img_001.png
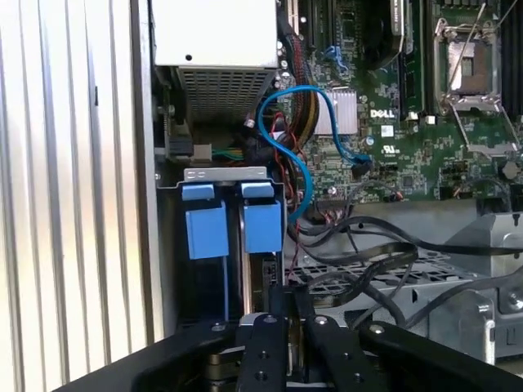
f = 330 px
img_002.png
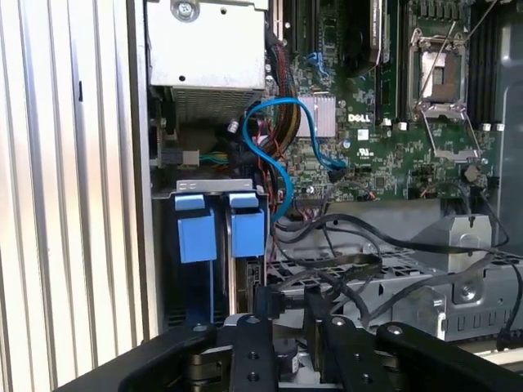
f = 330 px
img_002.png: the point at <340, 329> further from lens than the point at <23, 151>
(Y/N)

N.

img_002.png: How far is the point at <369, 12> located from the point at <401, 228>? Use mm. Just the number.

241

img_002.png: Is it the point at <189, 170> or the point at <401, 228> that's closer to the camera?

point at <189, 170>

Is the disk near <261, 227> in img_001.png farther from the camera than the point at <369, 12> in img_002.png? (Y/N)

N.

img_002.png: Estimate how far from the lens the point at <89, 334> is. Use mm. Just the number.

319

